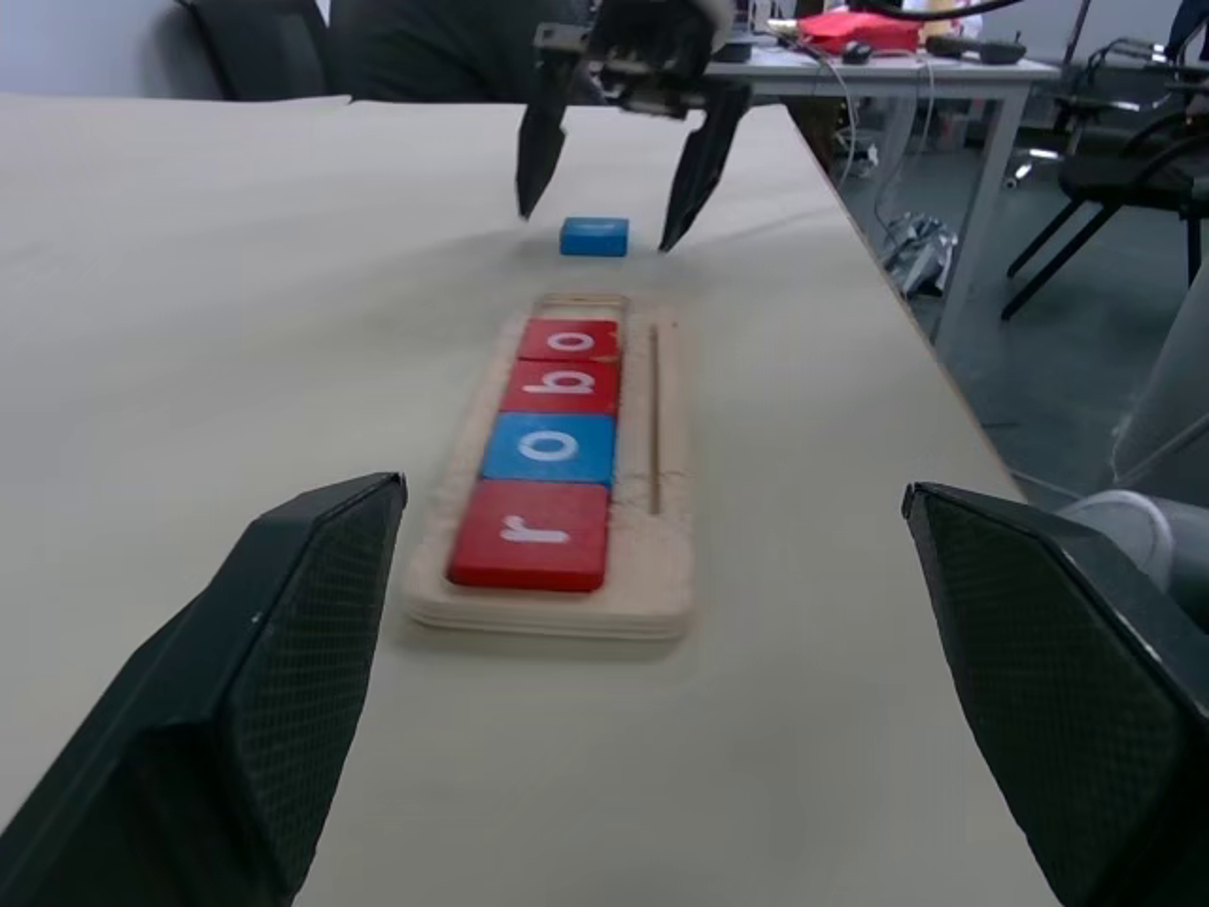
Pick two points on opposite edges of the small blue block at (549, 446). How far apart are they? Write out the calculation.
True span ≈ 3.3 cm
Opposite edges: (487, 444), (613, 450)
Apparent span = sqrt((613 - 487)^2 + (450 - 444)^2) = 126 px
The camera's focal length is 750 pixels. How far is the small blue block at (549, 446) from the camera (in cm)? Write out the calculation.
Depth = focal length * true span / apparent span = 750 * 3.3 / 126 = 19.6 cm
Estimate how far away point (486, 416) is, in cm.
21.7
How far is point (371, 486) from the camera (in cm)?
9.3
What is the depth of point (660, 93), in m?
0.310
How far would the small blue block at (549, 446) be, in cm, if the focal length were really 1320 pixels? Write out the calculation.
Depth = focal length * true span / apparent span = 1320 * 3.3 / 126 = 34.6 cm
